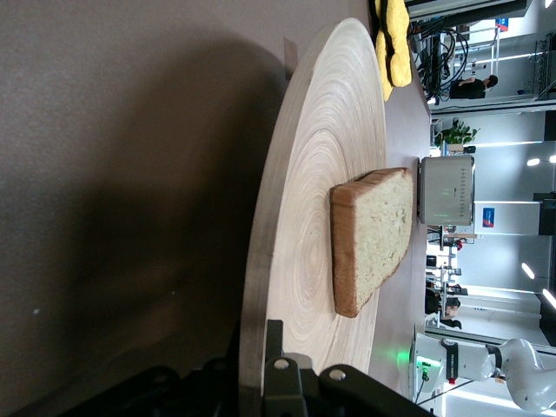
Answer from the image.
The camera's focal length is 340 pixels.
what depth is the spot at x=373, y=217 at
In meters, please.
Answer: Roughly 0.286 meters
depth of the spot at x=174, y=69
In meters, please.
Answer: Roughly 0.143 meters
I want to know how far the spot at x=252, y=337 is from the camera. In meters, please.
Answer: Roughly 0.106 meters
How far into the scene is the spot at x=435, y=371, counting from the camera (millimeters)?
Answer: Roughly 1140 millimeters
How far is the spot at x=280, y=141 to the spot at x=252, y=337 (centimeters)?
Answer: Roughly 6.6 centimeters
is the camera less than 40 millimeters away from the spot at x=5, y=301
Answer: No
